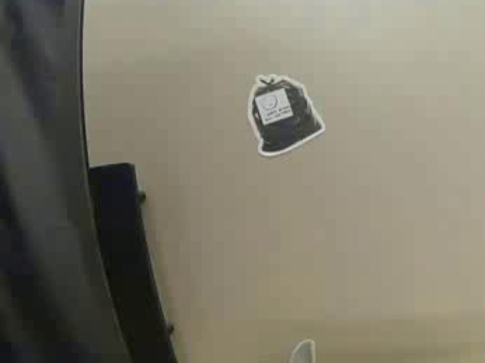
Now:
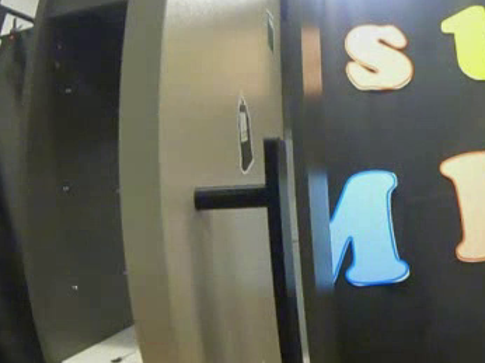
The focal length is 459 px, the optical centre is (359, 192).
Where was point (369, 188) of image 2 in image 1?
hidden
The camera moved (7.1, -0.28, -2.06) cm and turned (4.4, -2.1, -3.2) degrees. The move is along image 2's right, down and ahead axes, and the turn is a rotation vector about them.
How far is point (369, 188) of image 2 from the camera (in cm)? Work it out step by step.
In image 1: hidden, so can't triangulate
Depth by eye ≈ 109.2 cm
